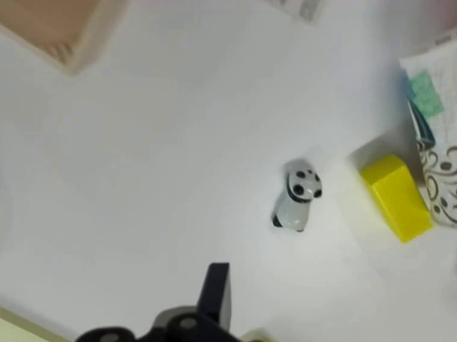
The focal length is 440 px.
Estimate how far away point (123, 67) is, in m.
0.29
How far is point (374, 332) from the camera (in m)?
0.43
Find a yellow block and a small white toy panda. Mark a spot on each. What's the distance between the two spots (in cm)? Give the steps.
Yellow block: at (386, 176), depth ≈ 31.7 cm
Small white toy panda: at (303, 181), depth ≈ 34.1 cm
Gap across the image ≈ 5.8 cm
Depth gap = 34.1 - 31.7 = 2.4 cm
Straight-line distance = √(gap across the image² + depth gap²) = √(5.8² + 2.4²) = 6.3 cm
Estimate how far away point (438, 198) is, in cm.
29.9
